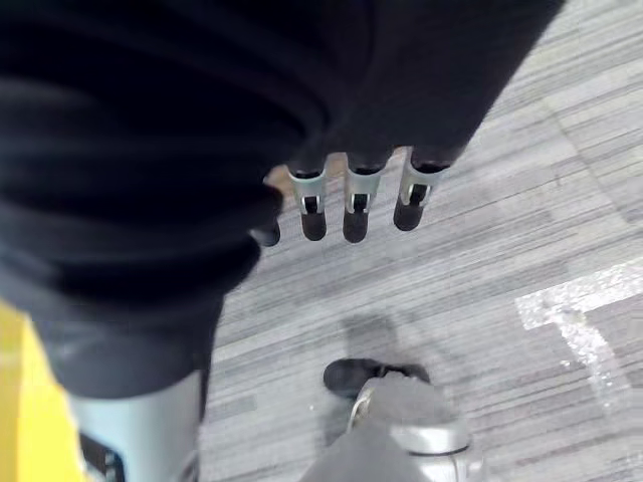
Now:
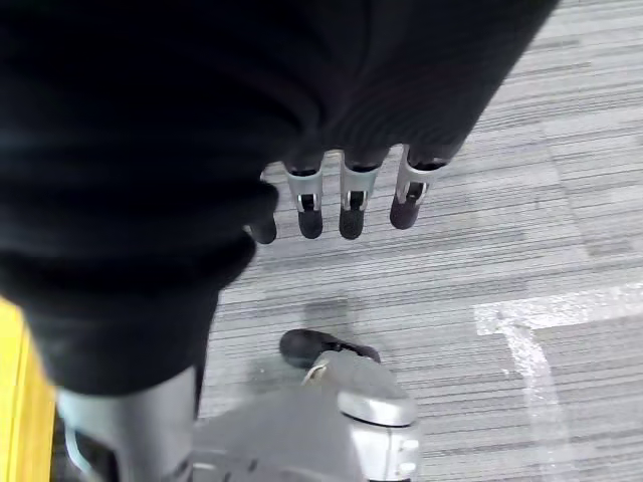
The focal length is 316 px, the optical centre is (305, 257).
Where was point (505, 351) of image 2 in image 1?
[560, 342]
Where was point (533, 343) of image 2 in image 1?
[589, 327]
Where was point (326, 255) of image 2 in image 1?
[350, 278]
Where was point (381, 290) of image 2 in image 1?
[416, 302]
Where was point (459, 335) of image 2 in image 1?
[507, 334]
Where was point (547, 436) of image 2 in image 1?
[625, 423]
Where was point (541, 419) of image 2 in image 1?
[615, 407]
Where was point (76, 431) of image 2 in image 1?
on the gripper
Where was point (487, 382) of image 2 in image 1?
[548, 378]
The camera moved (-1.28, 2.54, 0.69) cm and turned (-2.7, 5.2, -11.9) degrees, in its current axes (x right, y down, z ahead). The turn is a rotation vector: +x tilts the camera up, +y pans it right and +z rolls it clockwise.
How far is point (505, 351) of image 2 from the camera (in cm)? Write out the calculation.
Same point in image 1: (560, 342)
Lens distortion: small
With the camera's turn undone = (560, 342) rotated by (2.7, -5.2, 11.9) degrees = (494, 365)
Shift in y = 365 - 351 = 14 px
Pixels from centre = 365 - 257 = 108 px
Depth = (focal length × move down - pixels from centre × move ahead) / shift = (316 × 2.54 - 108 × 0.69) / 14 = (802.64 - 74.52) / 14 = 728.12 / 14 = 52.0 cm
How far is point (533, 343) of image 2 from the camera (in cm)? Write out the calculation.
Same point in image 1: (589, 327)
Lens distortion: small
With the camera's turn undone = (589, 327) rotated by (2.7, -5.2, 11.9) degrees = (521, 357)
Shift in y = 357 - 343 = 14 px
Pixels from centre = 357 - 257 = 100 px
Depth = (focal length × move down - pixels from centre × move ahead) / shift = (316 × 2.54 - 100 × 0.69) / 14 = (802.64 - 69) / 14 = 733.64 / 14 = 52.4 cm
